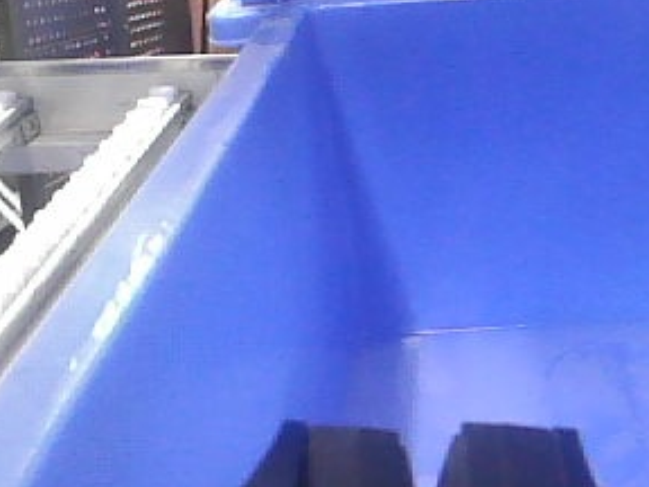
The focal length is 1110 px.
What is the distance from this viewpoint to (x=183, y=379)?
26.2cm

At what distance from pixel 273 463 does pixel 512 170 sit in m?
0.41

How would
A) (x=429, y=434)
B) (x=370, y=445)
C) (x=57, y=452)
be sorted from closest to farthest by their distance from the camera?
(x=370, y=445) → (x=57, y=452) → (x=429, y=434)

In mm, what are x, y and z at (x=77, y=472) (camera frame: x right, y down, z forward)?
(-42, 39, 195)

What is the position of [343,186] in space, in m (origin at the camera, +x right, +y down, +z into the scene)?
(0.009, -0.026, 0.504)

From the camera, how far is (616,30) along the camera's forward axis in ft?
1.57

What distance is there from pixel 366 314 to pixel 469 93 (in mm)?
115

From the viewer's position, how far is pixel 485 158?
0.50 metres

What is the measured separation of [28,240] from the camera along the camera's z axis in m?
0.72

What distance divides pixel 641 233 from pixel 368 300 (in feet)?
0.43

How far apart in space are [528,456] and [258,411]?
23.3cm

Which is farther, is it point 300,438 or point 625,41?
point 625,41

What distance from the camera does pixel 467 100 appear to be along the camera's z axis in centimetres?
49.5

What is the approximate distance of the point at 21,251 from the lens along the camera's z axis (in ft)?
2.31

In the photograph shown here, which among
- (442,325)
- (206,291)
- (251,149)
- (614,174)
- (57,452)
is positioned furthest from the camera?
(442,325)

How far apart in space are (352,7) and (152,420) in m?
0.29

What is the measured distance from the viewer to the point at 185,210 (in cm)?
28.0

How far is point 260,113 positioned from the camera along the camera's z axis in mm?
372

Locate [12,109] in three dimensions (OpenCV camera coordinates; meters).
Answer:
(-0.262, -0.113, 0.966)

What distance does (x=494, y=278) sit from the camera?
52.6 centimetres

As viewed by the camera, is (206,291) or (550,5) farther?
(550,5)

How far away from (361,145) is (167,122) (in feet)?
1.43

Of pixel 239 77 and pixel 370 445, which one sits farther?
pixel 239 77
